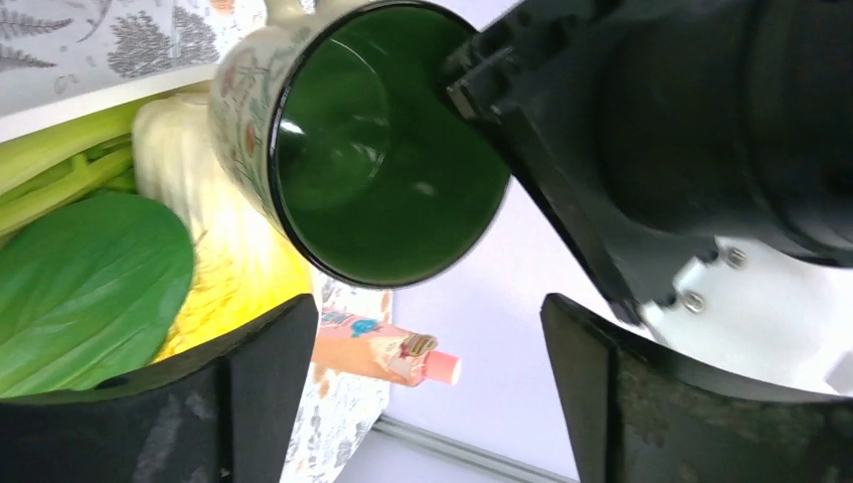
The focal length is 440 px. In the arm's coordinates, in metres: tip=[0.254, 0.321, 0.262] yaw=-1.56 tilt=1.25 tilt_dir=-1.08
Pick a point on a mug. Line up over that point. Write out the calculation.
Mug: pixel (353, 156)
Where the gripper would land: (71, 231)
Offset right in the picture ~ 0.061 m
Offset up in the picture ~ 0.032 m
Picture right, in the arm's axes = (cos(yaw), sin(yaw)) = (cos(-1.56), sin(-1.56)) = (0.011, -1.000)
Picture up, in the arm's axes = (-sin(yaw), cos(yaw)) = (1.000, 0.011)
Move = offset right * picture right + offset up * picture up = 0.061 * (0.011, -1.000) + 0.032 * (1.000, 0.011) = (0.033, -0.061) m
New position = tip + move = (0.254, 0.321) + (0.033, -0.061) = (0.287, 0.260) m
Length of the move = sqrt(0.033**2 + (-0.061)**2) = 0.069 m
Lined up before the move (within 0.02 m)? 0.069 >= 0.02, so no
